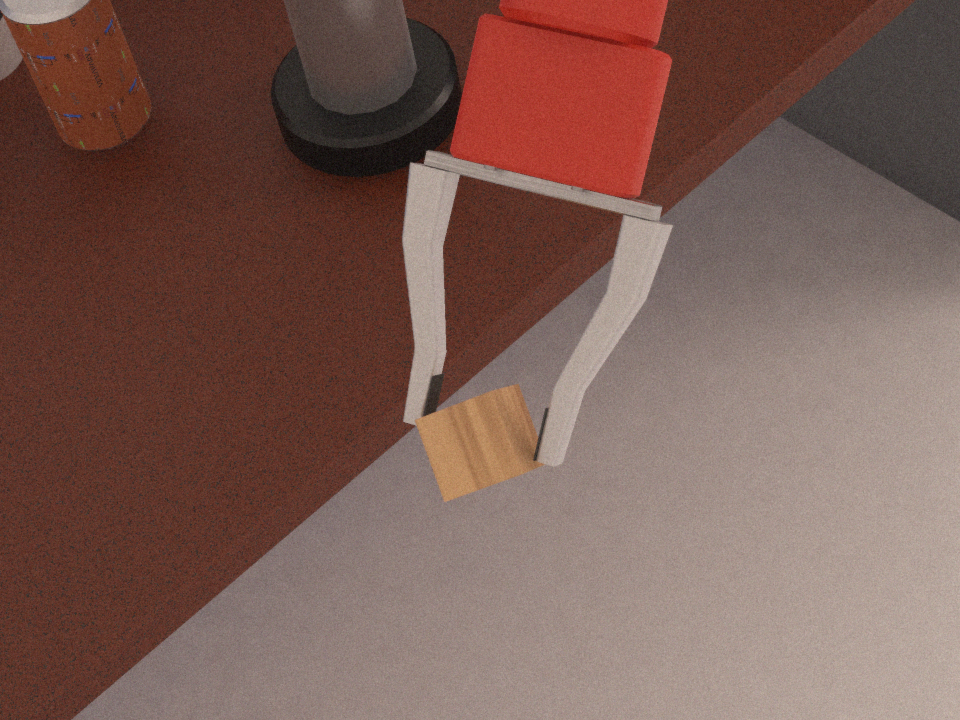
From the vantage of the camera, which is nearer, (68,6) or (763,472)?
(68,6)

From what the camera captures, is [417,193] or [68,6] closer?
[417,193]

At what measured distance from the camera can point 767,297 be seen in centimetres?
175.0

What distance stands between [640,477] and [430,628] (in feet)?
0.84

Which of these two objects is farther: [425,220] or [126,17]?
[126,17]

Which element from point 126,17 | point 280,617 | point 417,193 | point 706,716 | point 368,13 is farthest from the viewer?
point 280,617

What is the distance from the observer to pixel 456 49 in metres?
1.14

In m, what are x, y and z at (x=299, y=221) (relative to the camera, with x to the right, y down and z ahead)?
(-0.116, -0.089, 1.068)

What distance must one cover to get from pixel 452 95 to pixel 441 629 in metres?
0.65

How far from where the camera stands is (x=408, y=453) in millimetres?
1691

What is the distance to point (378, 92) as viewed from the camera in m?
1.06

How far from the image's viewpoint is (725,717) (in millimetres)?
1478

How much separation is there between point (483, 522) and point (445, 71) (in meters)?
0.65

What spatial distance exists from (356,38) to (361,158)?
8.2 cm

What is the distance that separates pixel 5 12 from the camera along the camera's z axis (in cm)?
104.4

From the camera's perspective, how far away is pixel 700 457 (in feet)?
5.39

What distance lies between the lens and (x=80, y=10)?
1.04 m

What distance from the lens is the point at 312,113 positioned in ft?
3.53

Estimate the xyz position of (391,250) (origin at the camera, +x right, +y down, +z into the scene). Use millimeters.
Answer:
(-55, -69, 1043)

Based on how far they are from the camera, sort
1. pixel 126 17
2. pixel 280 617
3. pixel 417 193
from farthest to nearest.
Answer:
pixel 280 617
pixel 126 17
pixel 417 193

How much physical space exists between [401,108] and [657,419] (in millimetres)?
687

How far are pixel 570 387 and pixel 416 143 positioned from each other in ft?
1.61

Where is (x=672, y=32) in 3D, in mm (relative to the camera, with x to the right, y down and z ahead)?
(130, -221, 1127)
